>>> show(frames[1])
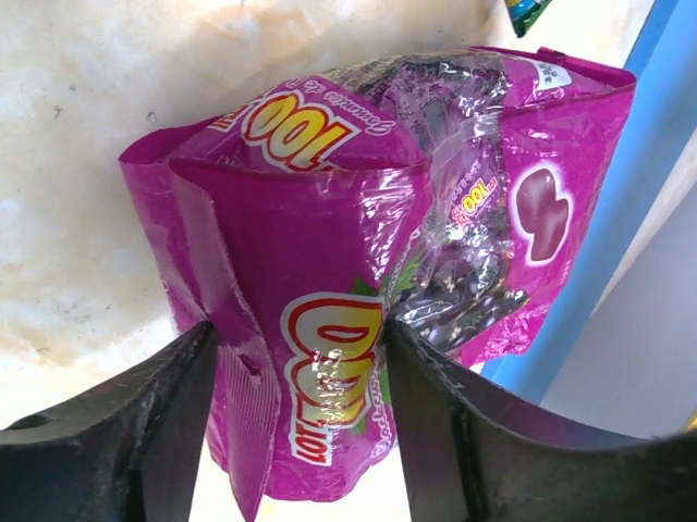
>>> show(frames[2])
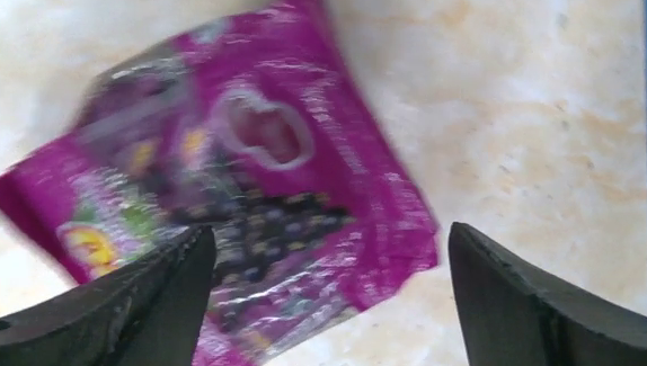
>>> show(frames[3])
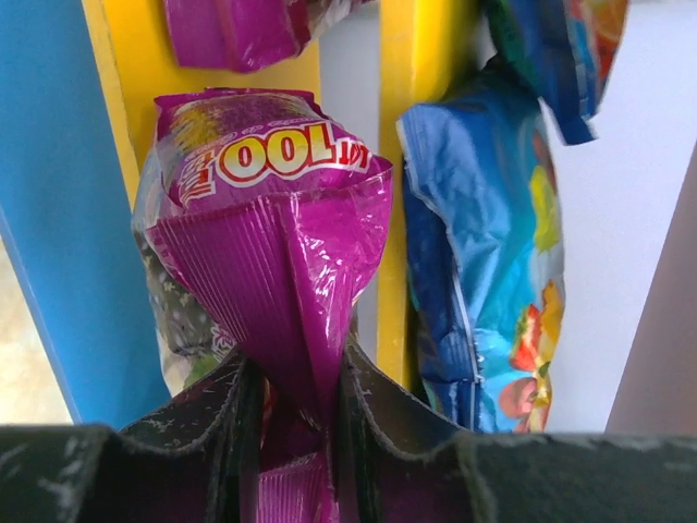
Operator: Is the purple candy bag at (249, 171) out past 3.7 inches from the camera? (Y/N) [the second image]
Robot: Y
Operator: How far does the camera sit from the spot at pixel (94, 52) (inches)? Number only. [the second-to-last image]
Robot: 9.1
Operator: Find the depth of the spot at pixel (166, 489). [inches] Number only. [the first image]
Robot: 3.6
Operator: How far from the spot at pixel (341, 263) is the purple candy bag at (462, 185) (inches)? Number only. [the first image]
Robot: 2.0
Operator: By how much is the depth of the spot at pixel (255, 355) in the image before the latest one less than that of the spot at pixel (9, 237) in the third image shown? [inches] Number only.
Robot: 3.0
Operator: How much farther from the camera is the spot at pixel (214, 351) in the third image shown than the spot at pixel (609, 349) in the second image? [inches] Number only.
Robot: 3.3
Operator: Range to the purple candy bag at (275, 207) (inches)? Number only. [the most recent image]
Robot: 3.7
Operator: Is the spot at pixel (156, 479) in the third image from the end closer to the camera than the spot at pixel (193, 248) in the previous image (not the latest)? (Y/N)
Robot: Y
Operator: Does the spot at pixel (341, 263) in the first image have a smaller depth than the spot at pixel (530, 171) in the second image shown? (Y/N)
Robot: Y
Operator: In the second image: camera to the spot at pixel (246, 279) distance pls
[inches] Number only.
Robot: 7.9
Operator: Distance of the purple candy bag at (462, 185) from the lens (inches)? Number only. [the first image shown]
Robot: 5.3
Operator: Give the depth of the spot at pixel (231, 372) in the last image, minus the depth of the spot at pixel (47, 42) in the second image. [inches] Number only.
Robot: -5.1
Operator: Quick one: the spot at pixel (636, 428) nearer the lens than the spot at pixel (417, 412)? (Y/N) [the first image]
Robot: N
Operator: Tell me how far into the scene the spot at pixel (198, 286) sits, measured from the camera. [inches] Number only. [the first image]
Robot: 4.6
